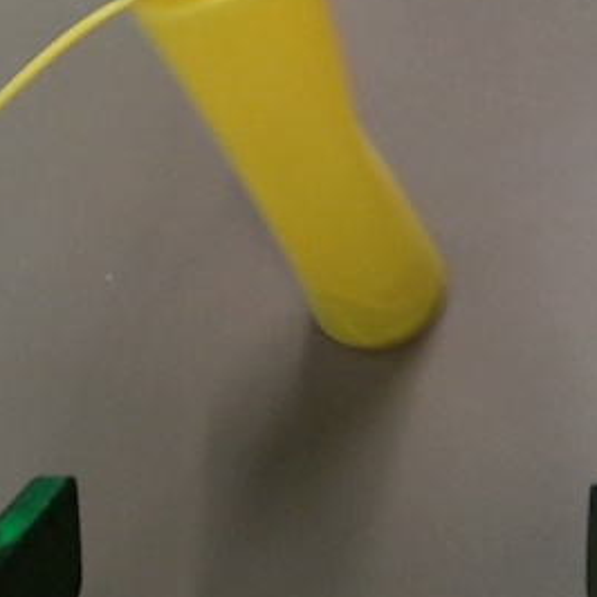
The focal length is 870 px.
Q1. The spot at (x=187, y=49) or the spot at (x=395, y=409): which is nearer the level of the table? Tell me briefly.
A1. It's the spot at (x=395, y=409).

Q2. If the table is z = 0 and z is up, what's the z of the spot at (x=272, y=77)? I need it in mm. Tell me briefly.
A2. Its height is 109 mm.

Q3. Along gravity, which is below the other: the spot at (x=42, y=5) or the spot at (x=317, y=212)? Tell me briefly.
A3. It's the spot at (x=42, y=5).

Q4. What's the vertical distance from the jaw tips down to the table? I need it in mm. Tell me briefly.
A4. The tips are 75 mm up.

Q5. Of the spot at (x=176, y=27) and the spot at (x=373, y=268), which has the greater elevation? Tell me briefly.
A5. It's the spot at (x=176, y=27).

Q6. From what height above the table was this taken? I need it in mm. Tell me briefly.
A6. The camera is at 224 mm.

